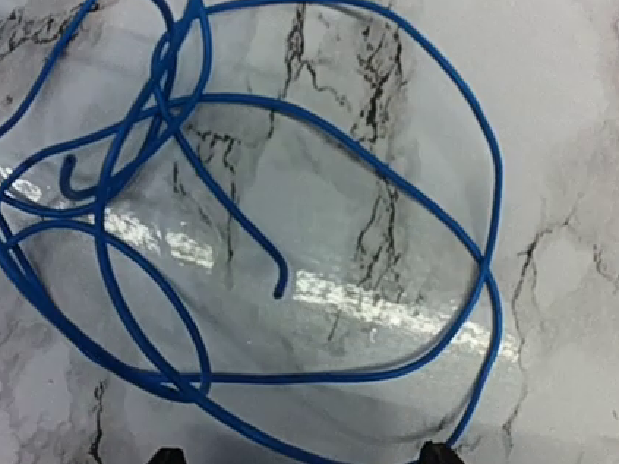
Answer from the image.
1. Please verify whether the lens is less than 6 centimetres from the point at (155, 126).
No.
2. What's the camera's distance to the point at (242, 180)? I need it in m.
About 0.107 metres.
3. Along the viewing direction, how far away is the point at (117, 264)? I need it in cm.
About 10.4 centimetres.
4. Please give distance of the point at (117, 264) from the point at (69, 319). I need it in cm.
About 1.7 centimetres.
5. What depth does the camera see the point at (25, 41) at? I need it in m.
About 0.102 metres.
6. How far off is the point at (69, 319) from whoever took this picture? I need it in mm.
About 102 millimetres.
